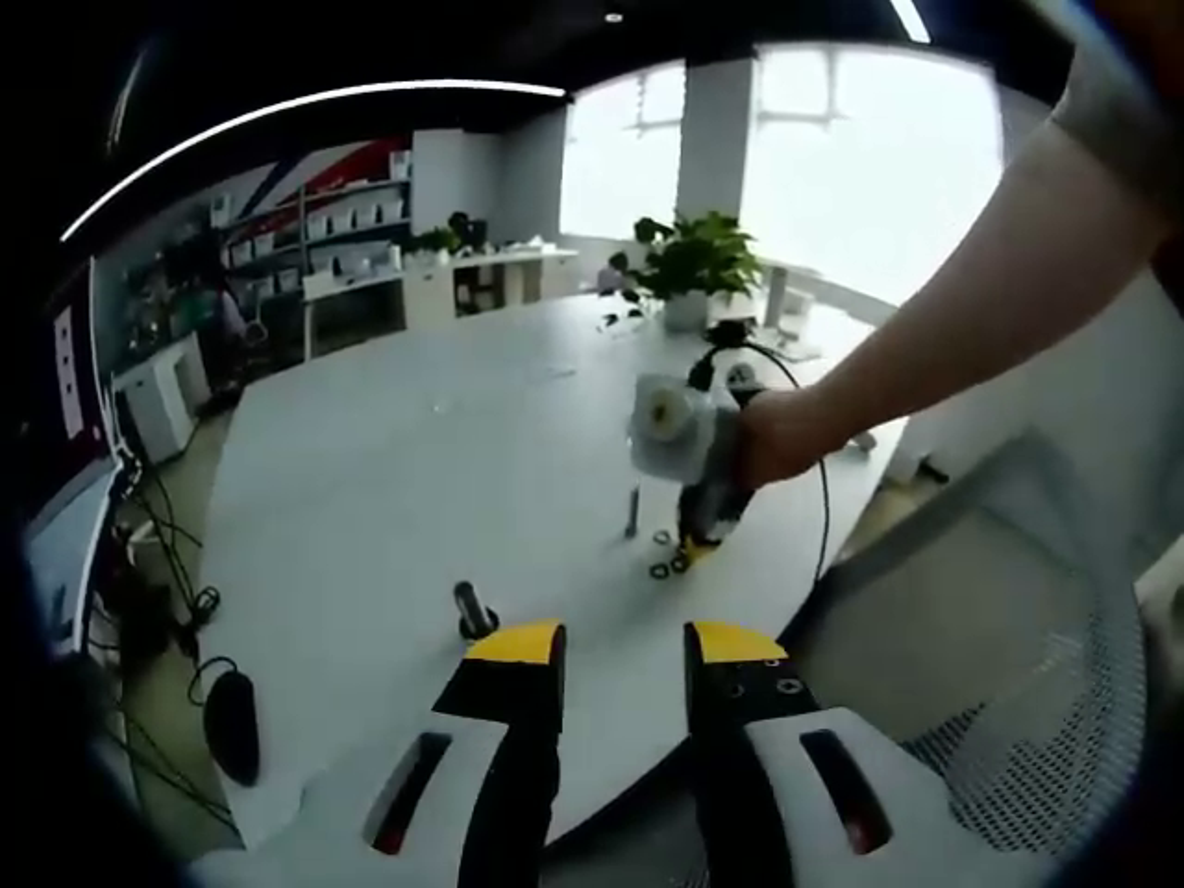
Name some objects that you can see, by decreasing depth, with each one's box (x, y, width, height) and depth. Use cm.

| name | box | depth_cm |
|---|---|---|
| green potted plant | [409, 228, 52, 37] | 281.3 |
| green potted plant | [629, 211, 131, 120] | 93.4 |
| metal cylinder | [453, 581, 43, 57] | 26.6 |

